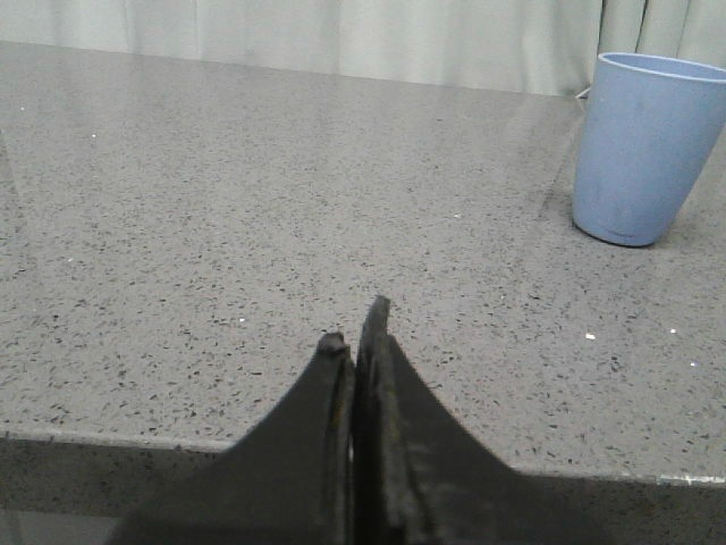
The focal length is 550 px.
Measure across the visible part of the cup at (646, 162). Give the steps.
Physical size ≈ 12.2 cm
Edges: (630, 247), (667, 57)
Size in the image = sqrt((667 - 630)^2 + (247 - 57)^2) = 194 px
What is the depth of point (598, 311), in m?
0.281
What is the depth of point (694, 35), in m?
0.731
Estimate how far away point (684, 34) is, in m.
0.735
